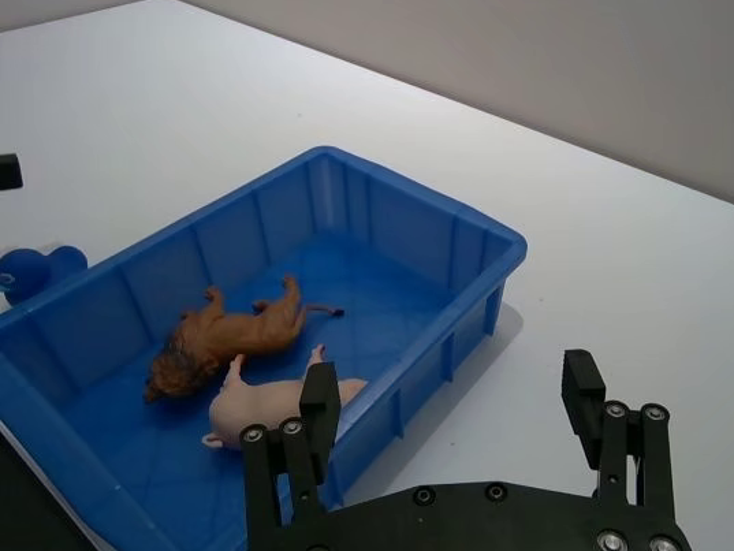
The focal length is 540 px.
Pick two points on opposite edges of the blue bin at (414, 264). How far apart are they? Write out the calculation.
Actual span ≈ 25.1 cm
Edges: (48, 475), (509, 229)
Span in pixels = sqrt((509 - 48)^2 + (475 - 229)^2) = 523 px
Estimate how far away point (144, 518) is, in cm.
19.9
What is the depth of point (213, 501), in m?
0.268
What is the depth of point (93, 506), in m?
0.201
